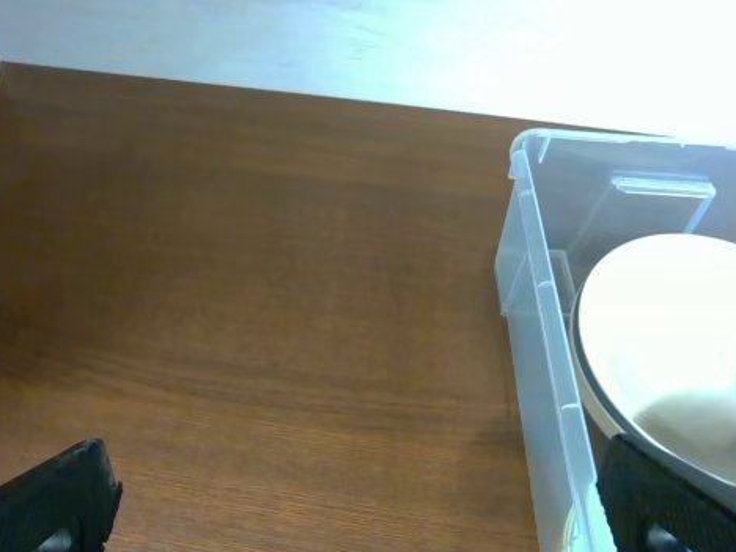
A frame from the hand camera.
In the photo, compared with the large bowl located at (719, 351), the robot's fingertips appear lower.
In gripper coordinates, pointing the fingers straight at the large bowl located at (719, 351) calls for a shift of 29.3 cm to the right and 16.2 cm down.
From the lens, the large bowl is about 41.8 cm away.
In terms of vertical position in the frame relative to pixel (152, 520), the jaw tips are further up.
